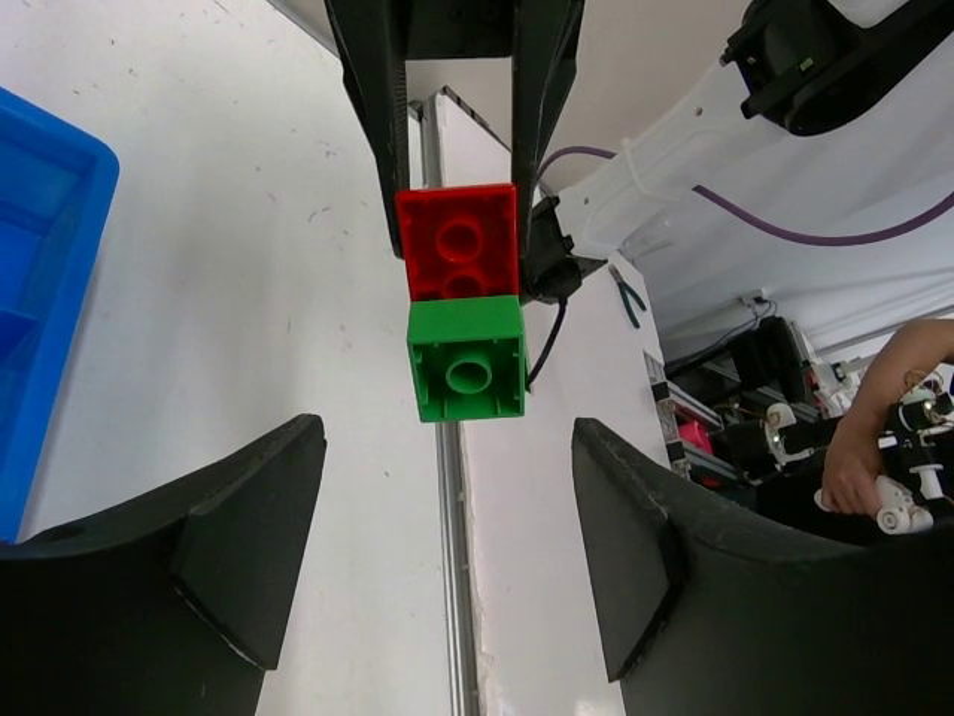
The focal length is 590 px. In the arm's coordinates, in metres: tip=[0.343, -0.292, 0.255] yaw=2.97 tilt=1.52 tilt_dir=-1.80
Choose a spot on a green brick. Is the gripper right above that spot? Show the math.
Green brick: pixel (465, 343)
Where the gripper would land: (88, 587)
Error right in the picture ~ 0.004 m
Error up in the picture ~ 0.028 m
Picture right, in the arm's axes = (cos(yaw), sin(yaw)) = (cos(2.97), sin(2.97)) = (-0.985, 0.171)
Picture up, in the arm's axes = (-sin(yaw), cos(yaw)) = (-0.171, -0.985)
Move = error right * picture right + error up * picture up = 0.004 * (-0.985, 0.171) + 0.028 * (-0.171, -0.985) = (-0.009, -0.027) m
New position = tip + move = (0.343, -0.292) + (-0.009, -0.027) = (0.334, -0.319) m
Distance to move = sqrt((-0.009)**2 + (-0.027)**2) = 0.028 m
Lined up (within 0.02 m)? 0.028 >= 0.02, so no
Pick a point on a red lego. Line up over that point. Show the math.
Red lego: pixel (458, 231)
Where the gripper would land: (88, 587)
Error right in the picture ~ -0.013 m (as if seen from straight overhead; perspective puts the point's pixel right of the landing spot)
Error up in the picture ~ 0.051 m
Picture right, in the arm's axes = (cos(yaw), sin(yaw)) = (cos(2.97), sin(2.97)) = (-0.985, 0.171)
Picture up, in the arm's axes = (-sin(yaw), cos(yaw)) = (-0.171, -0.985)
Move = error right * picture right + error up * picture up = -0.013 * (-0.985, 0.171) + 0.051 * (-0.171, -0.985) = (0.004, -0.052) m
New position = tip + move = (0.343, -0.292) + (0.004, -0.052) = (0.347, -0.344) m
Distance to move = sqrt(0.004**2 + (-0.052)**2) = 0.052 m
Lined up before the move (within 0.02 m)? 0.052 >= 0.02, so no
